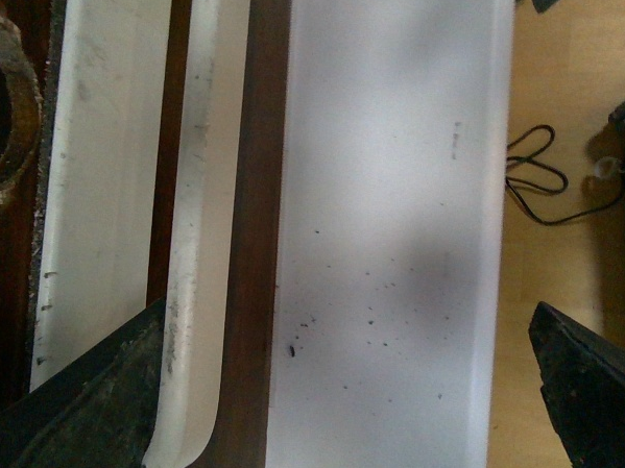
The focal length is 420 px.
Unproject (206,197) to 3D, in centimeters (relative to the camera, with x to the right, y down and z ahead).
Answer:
(-2.3, -0.8, 8.9)

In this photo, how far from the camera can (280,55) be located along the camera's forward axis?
9.54 inches

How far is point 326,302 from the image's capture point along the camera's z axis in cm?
24.3

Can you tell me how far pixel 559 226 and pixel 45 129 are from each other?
0.975m

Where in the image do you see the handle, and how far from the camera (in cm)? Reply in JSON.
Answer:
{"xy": [199, 242], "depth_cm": 8.8}

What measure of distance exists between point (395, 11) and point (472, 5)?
4.1cm

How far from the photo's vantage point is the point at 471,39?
22.2cm

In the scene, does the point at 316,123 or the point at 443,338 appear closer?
the point at 443,338

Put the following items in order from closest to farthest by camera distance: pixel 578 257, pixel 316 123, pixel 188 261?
pixel 188 261, pixel 316 123, pixel 578 257

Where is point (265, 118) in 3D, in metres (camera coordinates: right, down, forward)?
(-0.026, -0.063, 0.228)

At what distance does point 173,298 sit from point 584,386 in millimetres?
85

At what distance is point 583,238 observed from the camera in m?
0.855

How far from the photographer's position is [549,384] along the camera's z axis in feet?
0.303

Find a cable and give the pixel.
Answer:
(552, 192)

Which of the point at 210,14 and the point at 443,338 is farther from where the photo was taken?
the point at 443,338

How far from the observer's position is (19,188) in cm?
9.8

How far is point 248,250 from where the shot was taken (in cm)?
21.9

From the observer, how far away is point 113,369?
0.072m
